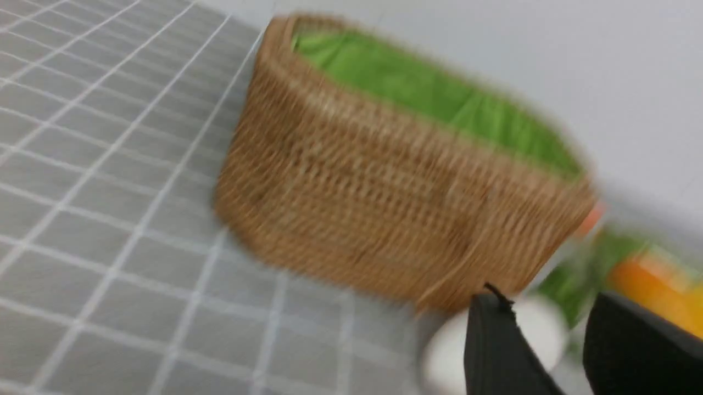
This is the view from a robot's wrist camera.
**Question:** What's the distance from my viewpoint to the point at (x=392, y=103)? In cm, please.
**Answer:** 43.7 centimetres

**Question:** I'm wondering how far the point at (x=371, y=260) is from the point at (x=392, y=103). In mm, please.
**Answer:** 158 millimetres

